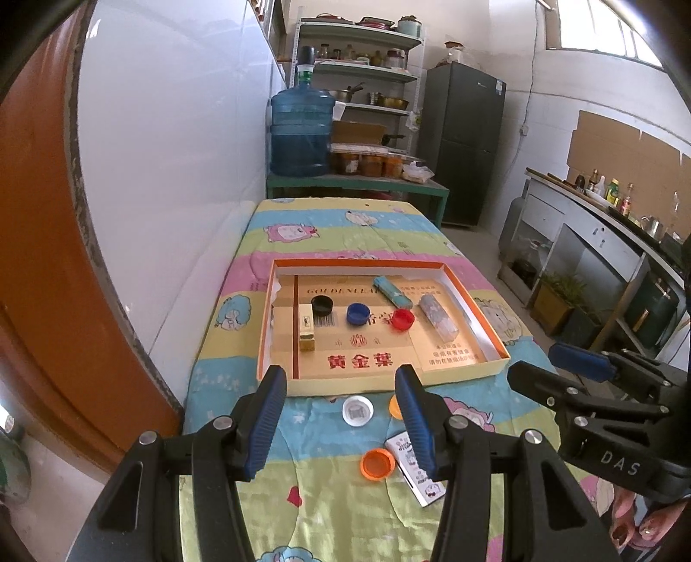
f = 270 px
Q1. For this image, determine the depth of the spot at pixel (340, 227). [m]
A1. around 0.606 m

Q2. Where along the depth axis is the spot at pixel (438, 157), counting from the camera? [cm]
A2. around 175.9 cm

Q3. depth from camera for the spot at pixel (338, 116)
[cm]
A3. around 116.3 cm

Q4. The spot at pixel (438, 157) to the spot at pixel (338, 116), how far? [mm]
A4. around 988 mm

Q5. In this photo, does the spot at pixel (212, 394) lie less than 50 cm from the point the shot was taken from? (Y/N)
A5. Y

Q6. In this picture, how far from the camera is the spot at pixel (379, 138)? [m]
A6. around 1.056 m

